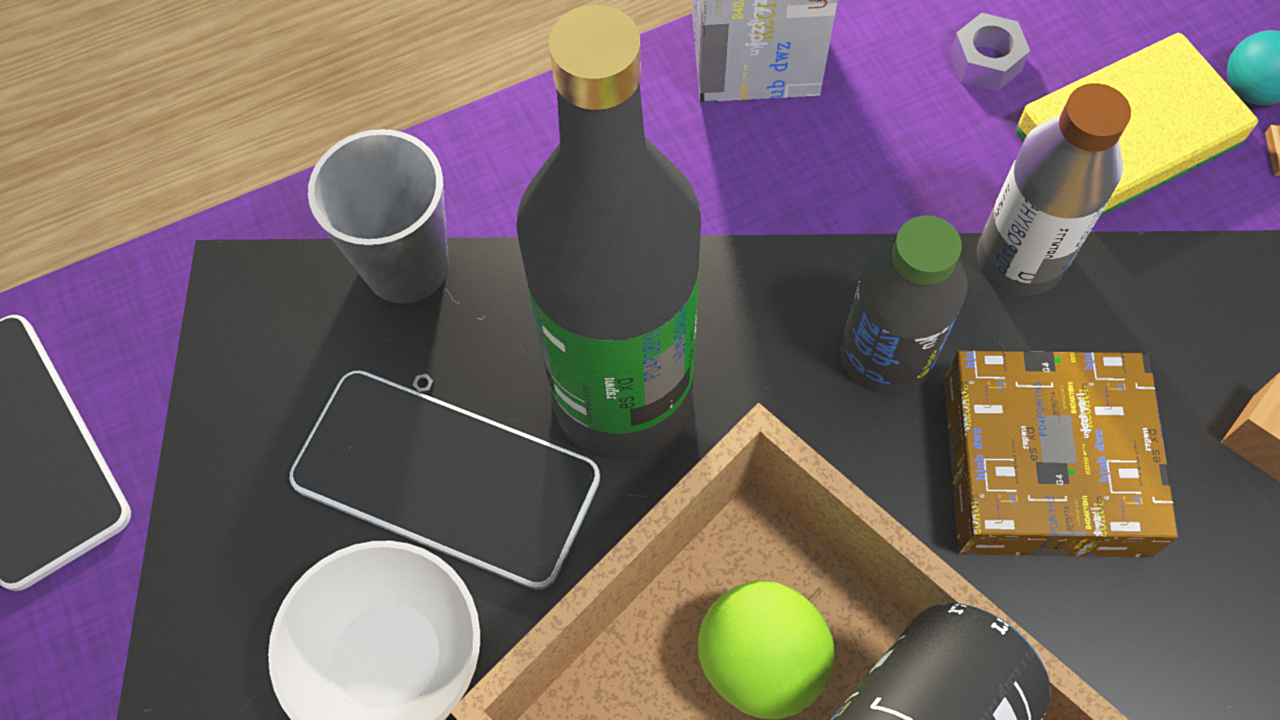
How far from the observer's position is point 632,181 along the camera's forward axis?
1.547 feet

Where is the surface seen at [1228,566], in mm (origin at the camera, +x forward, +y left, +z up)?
(646, -300, -105)

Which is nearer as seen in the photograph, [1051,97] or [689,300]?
[689,300]

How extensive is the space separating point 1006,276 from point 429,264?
31.6cm

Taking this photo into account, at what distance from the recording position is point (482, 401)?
0.691 m

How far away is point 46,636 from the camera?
0.643m

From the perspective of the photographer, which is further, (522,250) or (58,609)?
(58,609)

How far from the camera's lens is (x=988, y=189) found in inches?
29.17

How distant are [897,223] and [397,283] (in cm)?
28.6

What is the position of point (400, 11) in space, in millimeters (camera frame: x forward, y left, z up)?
(1737, 328, 477)

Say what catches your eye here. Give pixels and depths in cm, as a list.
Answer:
- nut (993, 38): 77.4 cm
- sponge (1164, 117): 72.9 cm

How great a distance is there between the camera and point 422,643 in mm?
634

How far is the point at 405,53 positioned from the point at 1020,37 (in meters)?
1.114

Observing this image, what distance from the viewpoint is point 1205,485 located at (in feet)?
2.180

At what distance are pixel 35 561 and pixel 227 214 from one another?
0.221 metres

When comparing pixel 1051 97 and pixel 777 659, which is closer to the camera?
pixel 777 659

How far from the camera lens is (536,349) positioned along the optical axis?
0.704 meters

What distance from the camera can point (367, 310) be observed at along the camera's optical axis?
2.347 feet
